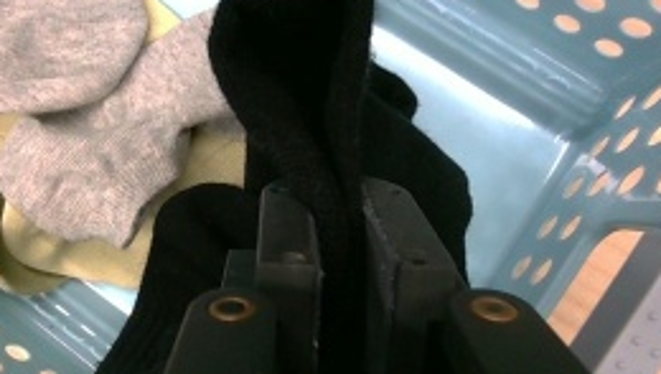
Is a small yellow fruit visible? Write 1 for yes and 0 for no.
0
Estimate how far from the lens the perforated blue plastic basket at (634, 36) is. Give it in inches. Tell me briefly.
It's roughly 6.8 inches from the lens.
